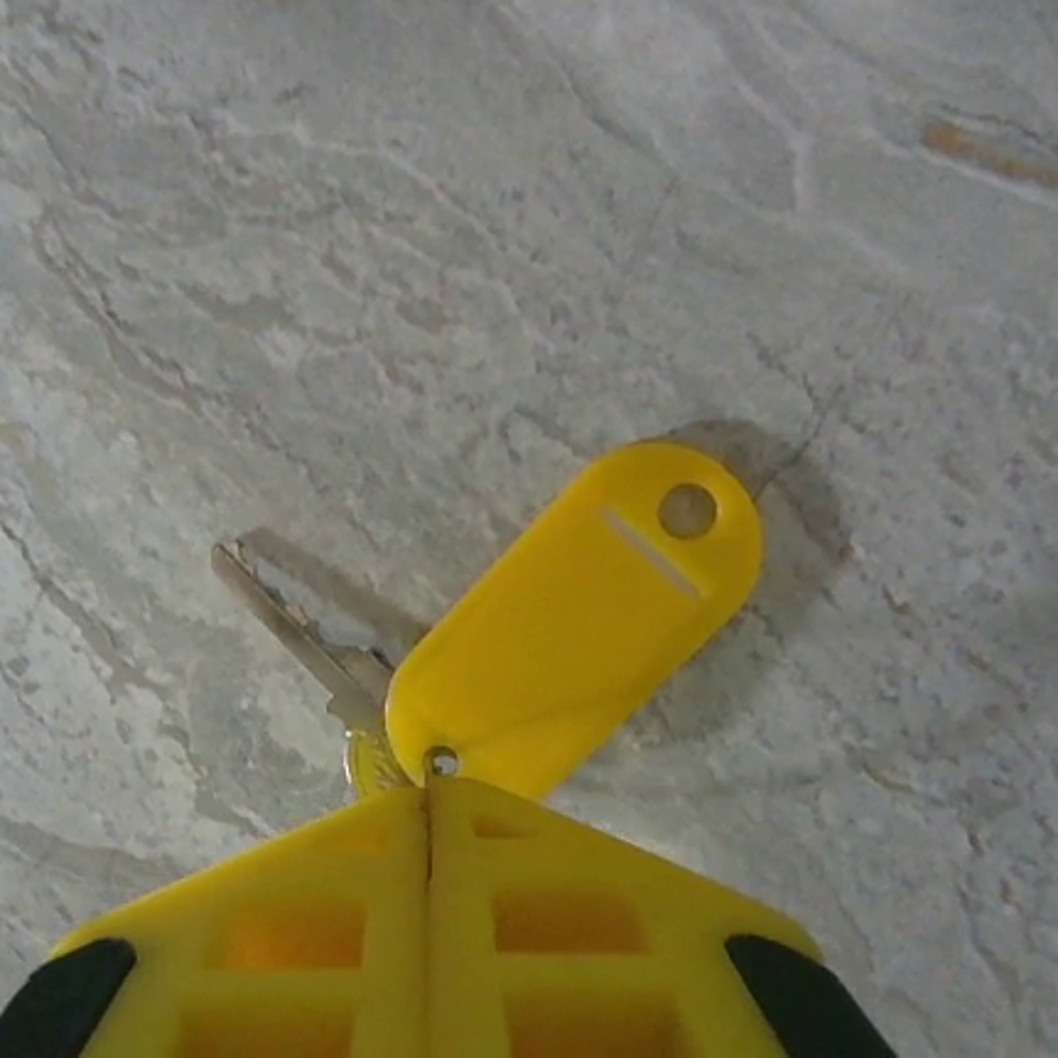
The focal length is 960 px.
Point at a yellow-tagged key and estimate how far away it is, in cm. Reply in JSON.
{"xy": [637, 565], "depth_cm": 10.0}
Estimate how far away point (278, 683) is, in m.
0.117
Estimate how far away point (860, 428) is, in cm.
9.8
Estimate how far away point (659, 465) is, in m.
0.099
